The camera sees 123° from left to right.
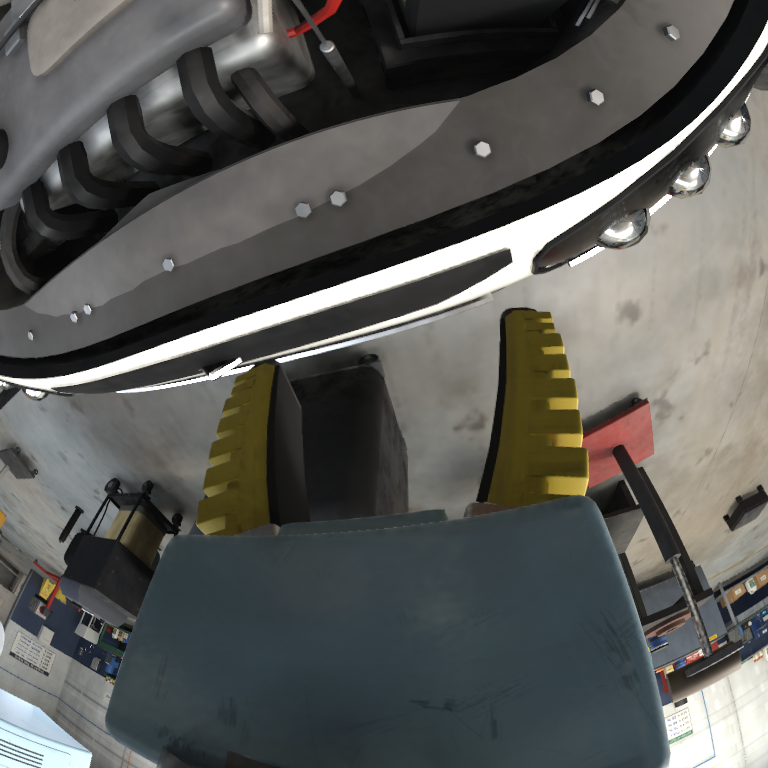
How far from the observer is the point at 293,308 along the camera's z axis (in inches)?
14.00

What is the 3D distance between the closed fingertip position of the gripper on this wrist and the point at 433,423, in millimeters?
1343

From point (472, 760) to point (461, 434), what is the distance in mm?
1511

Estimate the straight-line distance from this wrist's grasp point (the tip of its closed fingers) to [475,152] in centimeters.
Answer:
26.1

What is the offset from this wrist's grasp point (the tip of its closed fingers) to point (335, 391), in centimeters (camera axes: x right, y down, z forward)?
(-14.7, 2.9, 90.7)

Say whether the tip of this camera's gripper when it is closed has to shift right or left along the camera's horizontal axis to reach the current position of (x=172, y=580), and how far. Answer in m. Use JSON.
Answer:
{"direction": "left", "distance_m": 0.041}

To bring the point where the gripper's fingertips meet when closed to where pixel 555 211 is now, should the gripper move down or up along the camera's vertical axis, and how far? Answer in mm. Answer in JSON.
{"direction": "up", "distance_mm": 152}

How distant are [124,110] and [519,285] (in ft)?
3.765

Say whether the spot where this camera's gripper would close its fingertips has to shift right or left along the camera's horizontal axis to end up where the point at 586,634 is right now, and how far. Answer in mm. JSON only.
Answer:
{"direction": "right", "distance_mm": 20}

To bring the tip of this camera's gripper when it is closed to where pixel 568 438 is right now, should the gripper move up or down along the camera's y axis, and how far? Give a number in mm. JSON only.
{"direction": "down", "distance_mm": 18}

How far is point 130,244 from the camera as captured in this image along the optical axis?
33.9cm

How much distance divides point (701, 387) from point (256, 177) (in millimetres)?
2006

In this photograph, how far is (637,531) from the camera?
201.2 centimetres

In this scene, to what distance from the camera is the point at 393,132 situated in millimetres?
279

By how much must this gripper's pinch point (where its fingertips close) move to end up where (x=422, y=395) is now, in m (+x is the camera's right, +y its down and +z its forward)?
(0.146, 0.051, 1.239)

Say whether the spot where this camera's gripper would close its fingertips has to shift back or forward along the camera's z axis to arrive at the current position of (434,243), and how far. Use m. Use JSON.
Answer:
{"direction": "forward", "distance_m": 0.180}

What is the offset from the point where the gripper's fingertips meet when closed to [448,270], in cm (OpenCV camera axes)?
(5.9, -10.3, 18.8)

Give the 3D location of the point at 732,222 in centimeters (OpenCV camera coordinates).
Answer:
(142.1, -65.9, 84.2)

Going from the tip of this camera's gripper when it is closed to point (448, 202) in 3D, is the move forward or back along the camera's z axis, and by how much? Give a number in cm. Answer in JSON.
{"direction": "forward", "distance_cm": 16.8}

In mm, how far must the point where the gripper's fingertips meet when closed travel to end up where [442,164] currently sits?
258
